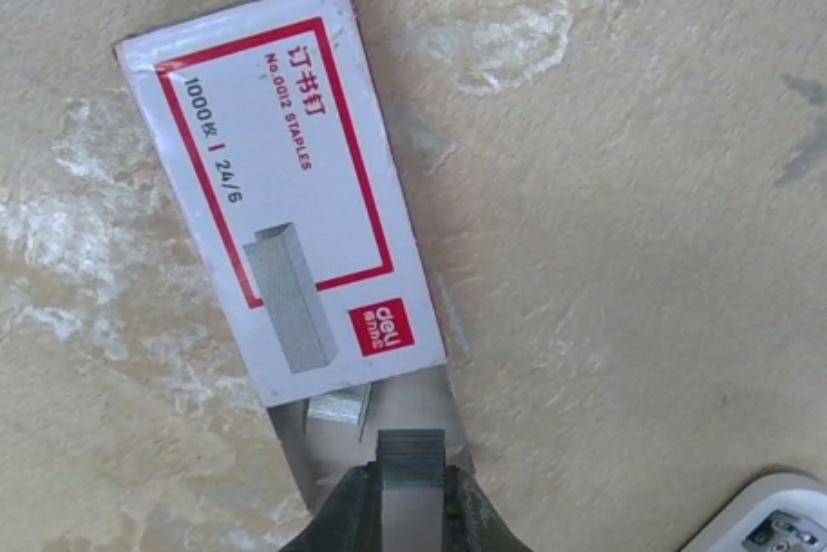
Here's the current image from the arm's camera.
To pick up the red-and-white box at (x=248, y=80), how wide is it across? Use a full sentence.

The width of the red-and-white box at (x=248, y=80) is 3.6 centimetres.

